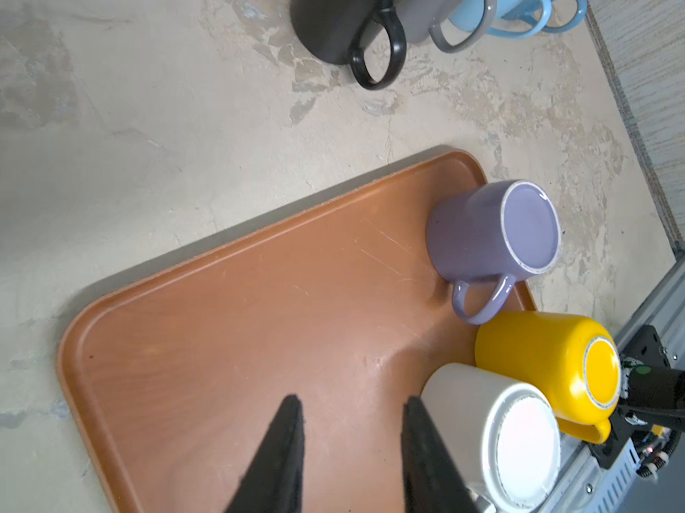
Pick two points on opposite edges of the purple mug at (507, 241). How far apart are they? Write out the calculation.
Real size ≈ 11.3 cm
Opposite edges: (439, 273), (557, 218)
Size in the image = √((557 - 439)² + (273 - 218)²) = 130 px
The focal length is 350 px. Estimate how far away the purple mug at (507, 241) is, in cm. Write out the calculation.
Distance = focal length · real size / size in the image = 350 · 11.3 / 130 = 30.4 cm
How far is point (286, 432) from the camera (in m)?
0.08
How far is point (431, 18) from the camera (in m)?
0.35
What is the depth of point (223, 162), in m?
0.28
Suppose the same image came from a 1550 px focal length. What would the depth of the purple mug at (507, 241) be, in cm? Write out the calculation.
Distance = focal length · real size / size in the image = 1550 · 11.3 / 130 = 134.7 cm
